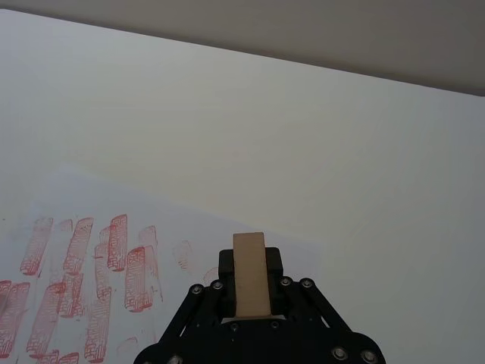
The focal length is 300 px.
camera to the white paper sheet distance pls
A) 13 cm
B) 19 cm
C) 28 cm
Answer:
B
